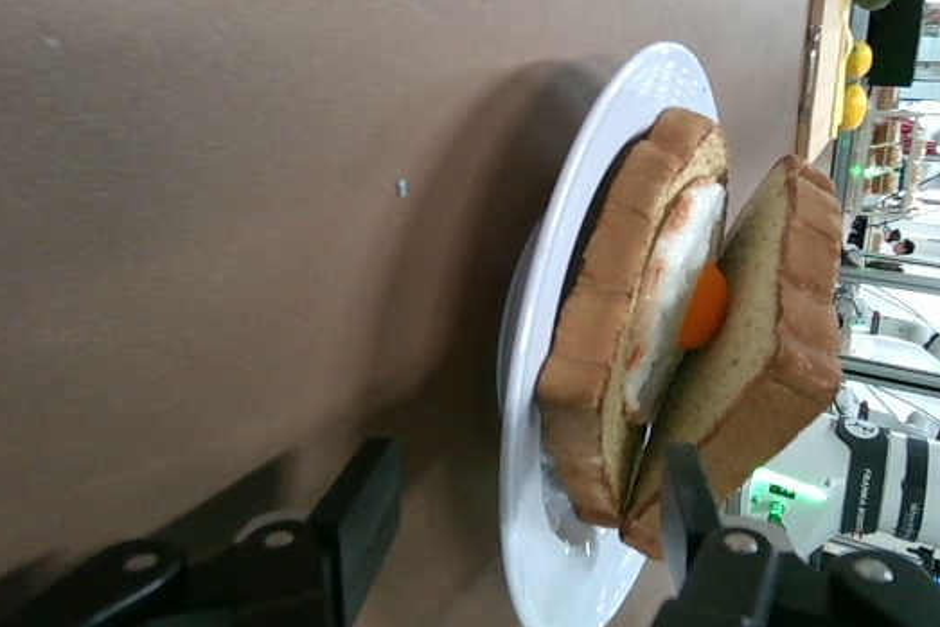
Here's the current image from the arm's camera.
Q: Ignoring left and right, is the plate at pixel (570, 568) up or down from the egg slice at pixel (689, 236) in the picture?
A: down
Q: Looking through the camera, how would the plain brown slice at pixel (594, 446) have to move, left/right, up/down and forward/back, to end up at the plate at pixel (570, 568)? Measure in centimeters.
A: 0.7 left, 5.0 down, 3.1 forward
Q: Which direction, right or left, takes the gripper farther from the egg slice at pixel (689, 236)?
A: left
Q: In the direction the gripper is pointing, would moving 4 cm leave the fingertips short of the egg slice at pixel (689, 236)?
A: yes
